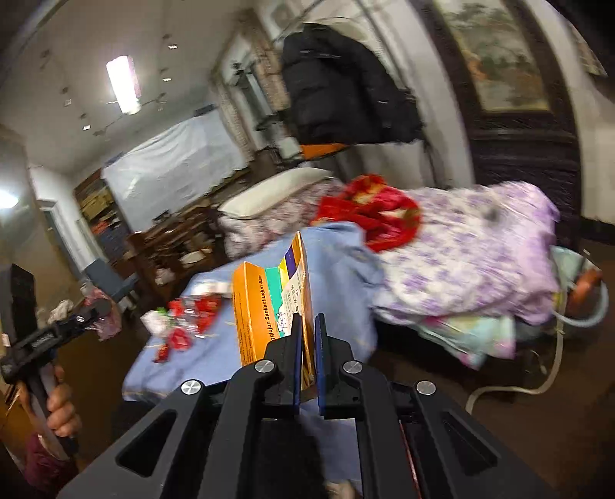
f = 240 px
What depth would a depth sensor at the camera report for the spot at 351,236, in inches? Tell me briefly.
Close to 25.7 inches.

What depth would a depth sensor at the camera report for the spot at 459,192, in inches? Tell me briefly.
Close to 31.6 inches.

What depth would a depth sensor at the camera report for the purple floral quilt at 461,261, in inches? Tell me briefly.
Close to 19.2 inches.

What depth would a depth sensor at the camera report for the orange medicine box at 269,303, in inches? Tell me briefly.
Close to 6.0 inches.

What depth would a depth sensor at the camera report for the spot at 480,141, in inches? Tell me briefly.
Close to 29.9 inches.

What depth would a depth sensor at the camera report for the spot at 360,240, in inches? Tell me briefly.
Close to 25.2 inches.

I'm wondering how far the orange medicine box at 269,303 is from the purple floral quilt at 461,261. Report lengths in inches. Tell me briefly.
About 20.4 inches.

What distance separates the spot at 190,169 from the camera, in inches? Answer in a sentence.
It's about 116.3 inches away.

